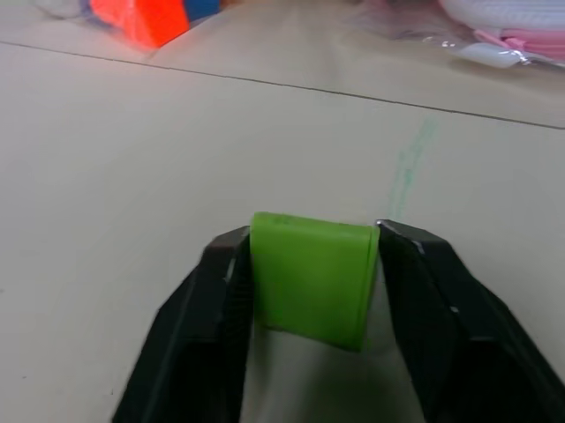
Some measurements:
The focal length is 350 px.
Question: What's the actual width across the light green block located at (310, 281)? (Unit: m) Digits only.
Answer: 0.029

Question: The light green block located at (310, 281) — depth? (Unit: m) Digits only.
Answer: 0.084

